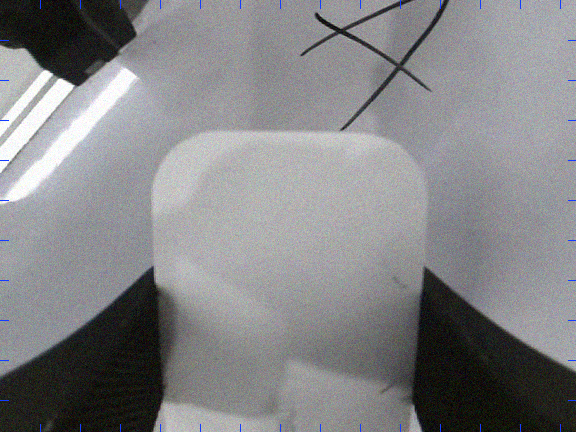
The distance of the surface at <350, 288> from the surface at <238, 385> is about 3.5 centimetres.
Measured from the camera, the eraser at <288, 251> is 10.1 centimetres away.
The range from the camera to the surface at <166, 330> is 10.4 centimetres.
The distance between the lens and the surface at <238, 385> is 10.4 centimetres.
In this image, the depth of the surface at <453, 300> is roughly 9.5 centimetres.
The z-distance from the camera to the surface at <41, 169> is 26.2 centimetres.
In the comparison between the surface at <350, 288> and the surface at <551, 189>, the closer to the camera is the surface at <350, 288>.
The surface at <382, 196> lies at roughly 9.9 centimetres from the camera.
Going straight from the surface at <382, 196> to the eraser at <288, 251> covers 2.5 centimetres.
